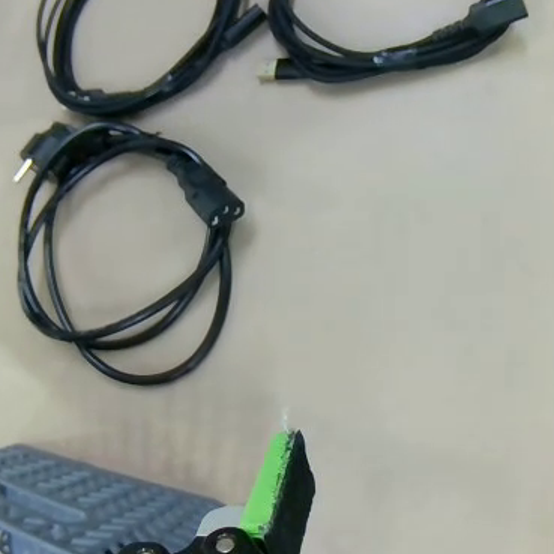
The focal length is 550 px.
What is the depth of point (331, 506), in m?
0.307
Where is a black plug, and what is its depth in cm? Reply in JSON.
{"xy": [207, 192], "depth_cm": 29.0}
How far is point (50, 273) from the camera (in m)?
0.343
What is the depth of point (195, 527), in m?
0.272
